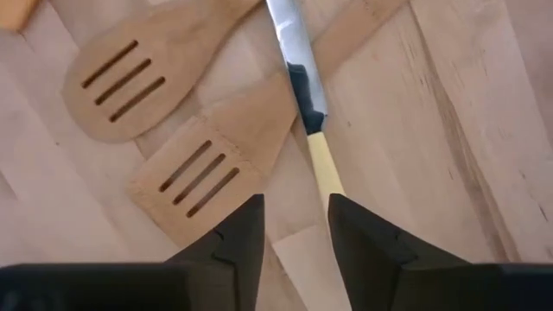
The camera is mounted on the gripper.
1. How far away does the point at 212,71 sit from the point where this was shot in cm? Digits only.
16.6
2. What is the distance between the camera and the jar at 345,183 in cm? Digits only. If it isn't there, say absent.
absent
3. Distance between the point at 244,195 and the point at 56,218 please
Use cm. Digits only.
13.2
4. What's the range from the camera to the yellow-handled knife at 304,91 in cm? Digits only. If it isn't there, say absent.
15.8
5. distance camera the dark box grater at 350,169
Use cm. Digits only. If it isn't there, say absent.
absent
